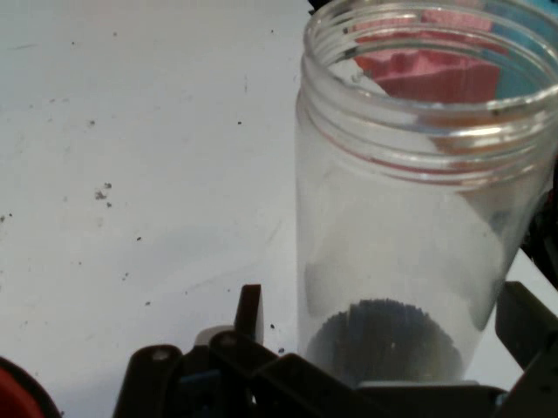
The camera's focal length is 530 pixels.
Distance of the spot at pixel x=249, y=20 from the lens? 55.1 cm
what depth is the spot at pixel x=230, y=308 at 28.7 cm
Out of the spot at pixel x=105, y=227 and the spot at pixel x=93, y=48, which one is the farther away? the spot at pixel x=93, y=48
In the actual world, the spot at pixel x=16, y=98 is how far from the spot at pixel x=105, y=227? 19.9 cm
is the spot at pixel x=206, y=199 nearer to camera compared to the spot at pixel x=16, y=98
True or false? true
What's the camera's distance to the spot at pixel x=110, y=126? 42.1 cm
